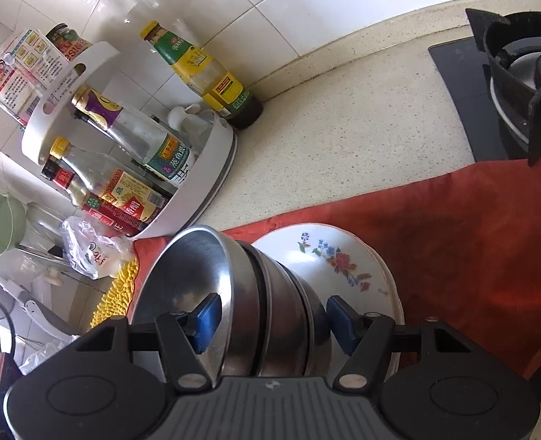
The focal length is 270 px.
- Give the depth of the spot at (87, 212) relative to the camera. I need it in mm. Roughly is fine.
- 380 mm
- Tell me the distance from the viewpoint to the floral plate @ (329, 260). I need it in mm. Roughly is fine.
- 188 mm
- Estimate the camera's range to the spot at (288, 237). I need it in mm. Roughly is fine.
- 221 mm
